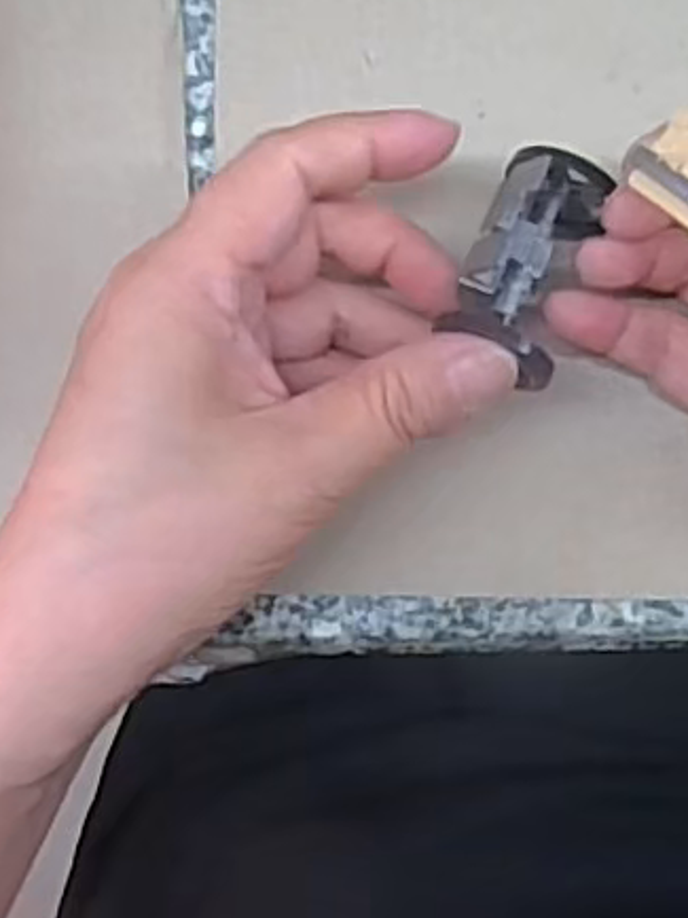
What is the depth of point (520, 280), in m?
0.255
